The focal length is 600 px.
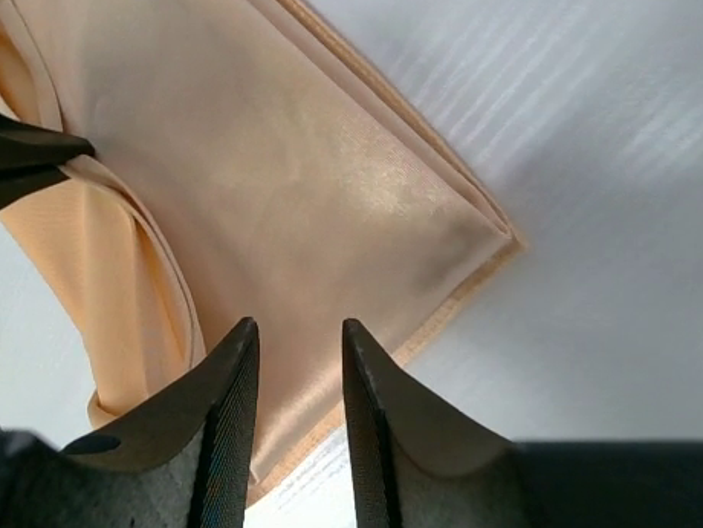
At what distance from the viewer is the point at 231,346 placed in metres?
0.120

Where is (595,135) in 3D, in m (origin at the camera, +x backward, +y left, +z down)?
(-0.138, -0.055, -0.029)

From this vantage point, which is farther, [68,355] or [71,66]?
[68,355]

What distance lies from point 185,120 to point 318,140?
0.055 metres

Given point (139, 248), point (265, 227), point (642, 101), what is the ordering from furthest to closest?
point (139, 248) > point (265, 227) > point (642, 101)

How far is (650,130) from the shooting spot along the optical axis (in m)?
0.133

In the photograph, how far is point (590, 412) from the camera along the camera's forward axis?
152mm

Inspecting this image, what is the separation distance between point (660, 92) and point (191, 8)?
5.50 inches

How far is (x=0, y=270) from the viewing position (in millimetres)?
289

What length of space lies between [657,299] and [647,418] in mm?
29

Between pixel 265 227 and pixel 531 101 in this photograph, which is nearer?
pixel 531 101

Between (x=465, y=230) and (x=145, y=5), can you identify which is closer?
(x=465, y=230)

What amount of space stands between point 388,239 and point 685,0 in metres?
0.086

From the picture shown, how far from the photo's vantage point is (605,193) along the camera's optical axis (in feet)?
0.457

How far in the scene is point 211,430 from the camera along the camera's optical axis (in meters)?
0.079

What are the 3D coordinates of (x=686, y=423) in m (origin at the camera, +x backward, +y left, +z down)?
(-0.141, -0.076, 0.036)

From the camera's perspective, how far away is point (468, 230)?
157 mm

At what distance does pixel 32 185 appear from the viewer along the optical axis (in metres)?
0.204

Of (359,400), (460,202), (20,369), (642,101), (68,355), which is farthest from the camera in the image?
(20,369)

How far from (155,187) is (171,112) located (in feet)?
0.095

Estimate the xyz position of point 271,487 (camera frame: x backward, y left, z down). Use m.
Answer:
(-0.215, 0.029, 0.081)

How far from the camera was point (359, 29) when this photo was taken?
0.531ft

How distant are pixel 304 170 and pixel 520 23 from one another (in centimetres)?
7.1
